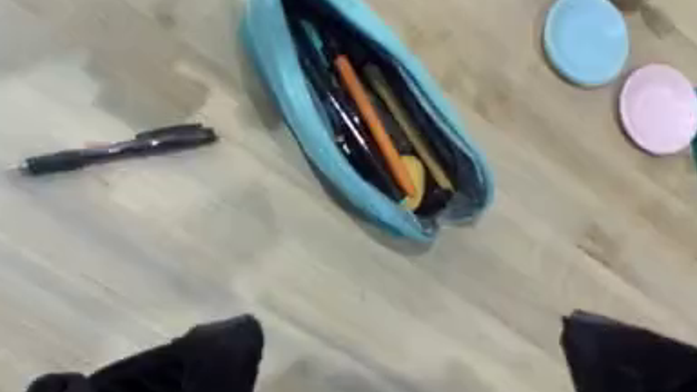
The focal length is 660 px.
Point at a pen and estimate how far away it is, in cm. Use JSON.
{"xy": [187, 137], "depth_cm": 48.3}
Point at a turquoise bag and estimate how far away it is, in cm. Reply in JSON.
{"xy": [267, 39], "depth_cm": 45.9}
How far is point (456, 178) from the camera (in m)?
0.507
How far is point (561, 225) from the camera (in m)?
0.561
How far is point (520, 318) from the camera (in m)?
0.547
